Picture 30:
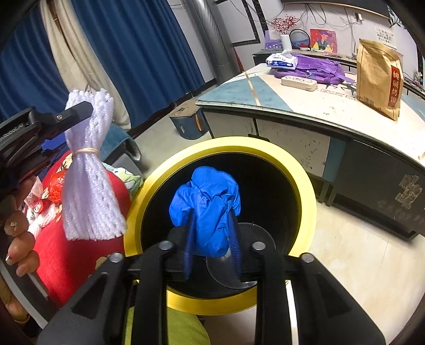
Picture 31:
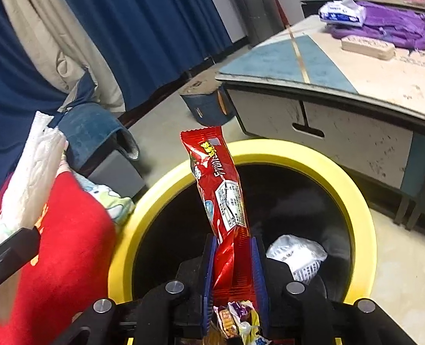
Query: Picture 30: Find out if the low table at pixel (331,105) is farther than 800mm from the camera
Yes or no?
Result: No
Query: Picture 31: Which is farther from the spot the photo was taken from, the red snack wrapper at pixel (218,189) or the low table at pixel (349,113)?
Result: The low table
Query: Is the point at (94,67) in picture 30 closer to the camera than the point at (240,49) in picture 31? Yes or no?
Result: Yes
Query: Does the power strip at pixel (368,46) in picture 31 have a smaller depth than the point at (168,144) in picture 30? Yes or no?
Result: Yes
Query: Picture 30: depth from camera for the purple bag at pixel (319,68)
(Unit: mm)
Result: 519mm
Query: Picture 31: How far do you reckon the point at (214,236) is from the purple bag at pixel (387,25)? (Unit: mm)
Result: 828mm
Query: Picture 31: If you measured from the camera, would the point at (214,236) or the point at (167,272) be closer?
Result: The point at (214,236)
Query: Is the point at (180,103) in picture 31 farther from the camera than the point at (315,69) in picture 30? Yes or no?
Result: Yes
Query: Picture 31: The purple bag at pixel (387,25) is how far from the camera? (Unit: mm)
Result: 476mm
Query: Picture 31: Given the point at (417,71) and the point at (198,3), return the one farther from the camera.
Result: The point at (198,3)
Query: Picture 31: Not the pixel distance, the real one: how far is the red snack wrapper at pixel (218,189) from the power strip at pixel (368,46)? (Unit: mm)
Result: 622mm
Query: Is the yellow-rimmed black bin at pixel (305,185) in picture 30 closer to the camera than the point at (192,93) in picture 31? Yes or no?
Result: Yes
